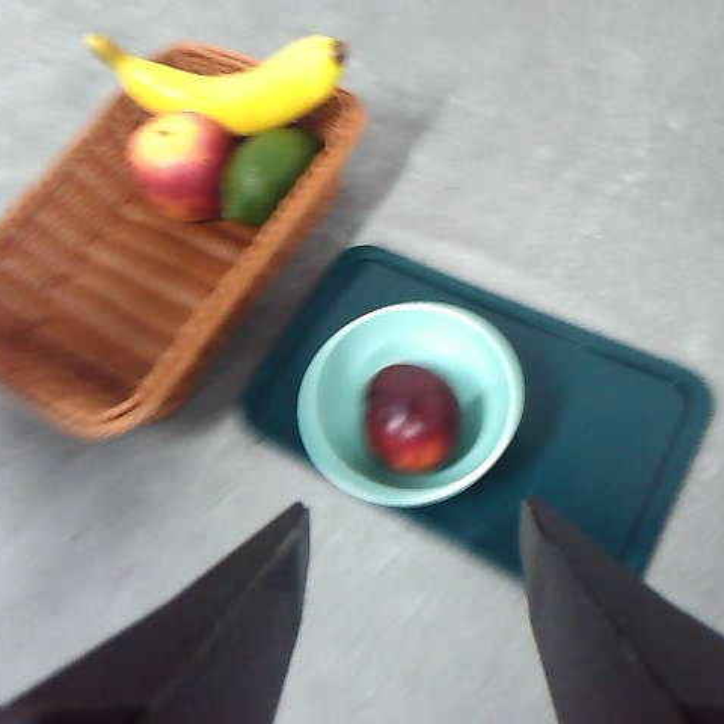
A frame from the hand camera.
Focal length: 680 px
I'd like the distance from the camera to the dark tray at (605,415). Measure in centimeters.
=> 41.2 centimeters or so.
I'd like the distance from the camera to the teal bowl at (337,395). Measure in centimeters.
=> 40.6 centimeters or so.
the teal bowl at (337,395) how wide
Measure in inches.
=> Maybe 4.9 inches.
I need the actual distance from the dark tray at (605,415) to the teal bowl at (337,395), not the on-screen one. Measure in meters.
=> Around 0.162 meters.
